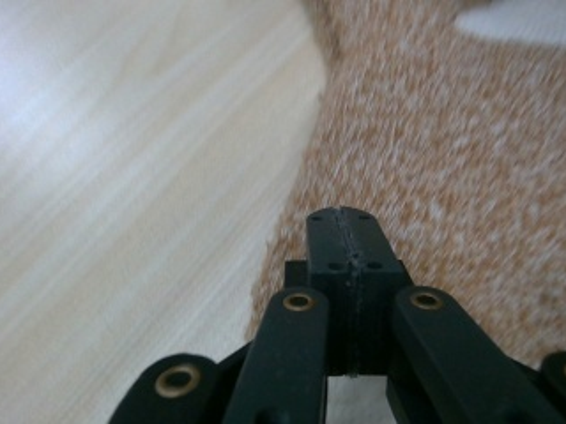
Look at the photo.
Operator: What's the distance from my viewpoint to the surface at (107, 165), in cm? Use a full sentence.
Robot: From the lens, the surface at (107, 165) is about 18.0 cm away.
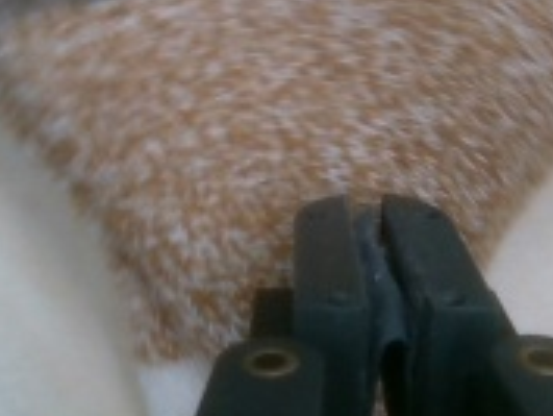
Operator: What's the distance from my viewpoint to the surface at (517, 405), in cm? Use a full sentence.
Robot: From the lens, the surface at (517, 405) is about 6.0 cm away.
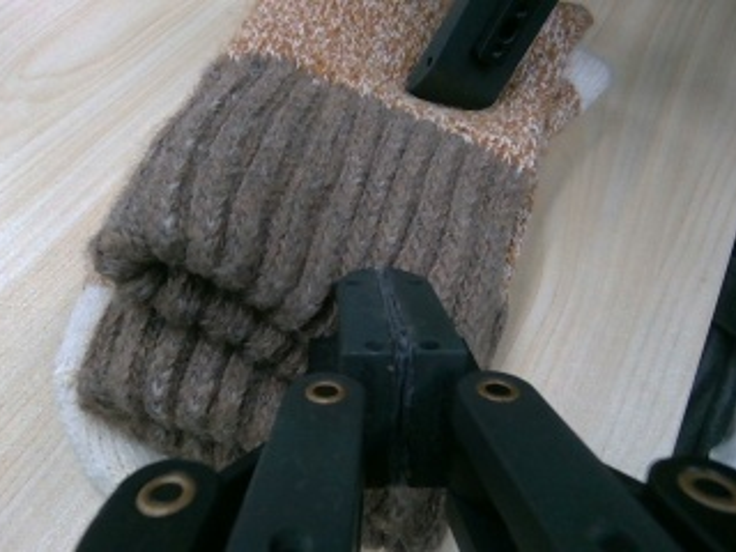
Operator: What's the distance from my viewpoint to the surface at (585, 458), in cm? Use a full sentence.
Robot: From the lens, the surface at (585, 458) is about 5.7 cm away.
